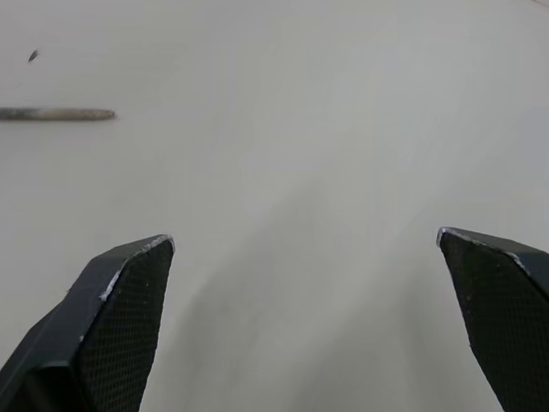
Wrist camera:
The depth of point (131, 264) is 7.3 cm.
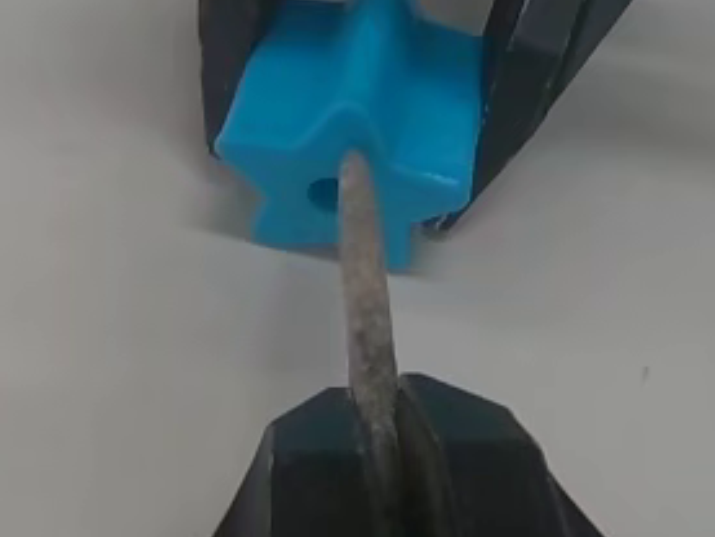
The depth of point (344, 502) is 7.1 cm.
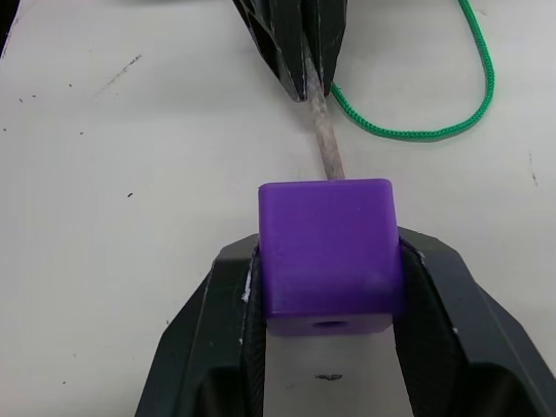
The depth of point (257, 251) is 8.3 cm.
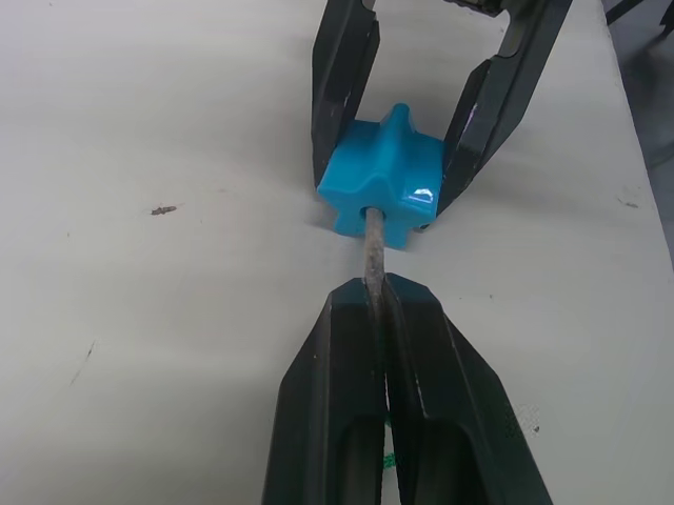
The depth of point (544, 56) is 10.7 cm.
